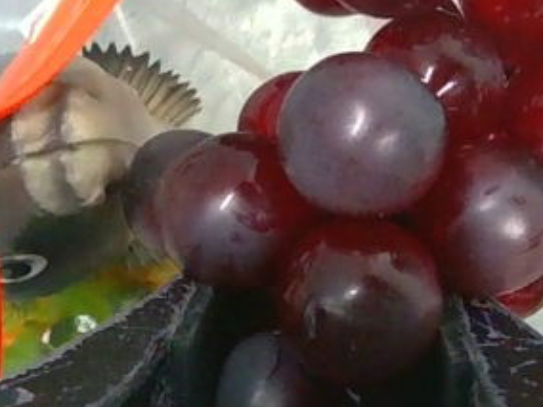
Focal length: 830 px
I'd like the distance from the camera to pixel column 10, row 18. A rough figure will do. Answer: About 14 cm.
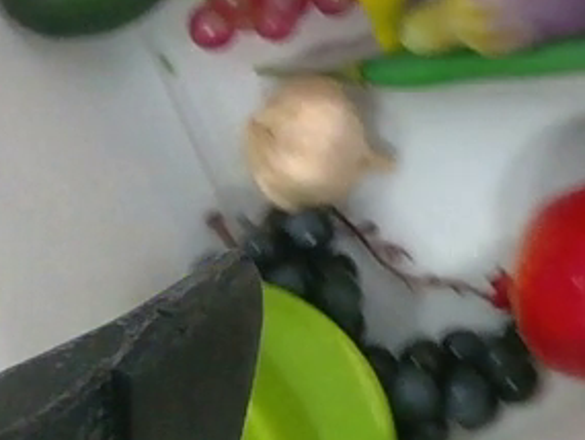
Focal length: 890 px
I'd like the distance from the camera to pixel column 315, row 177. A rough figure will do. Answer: About 32 cm.
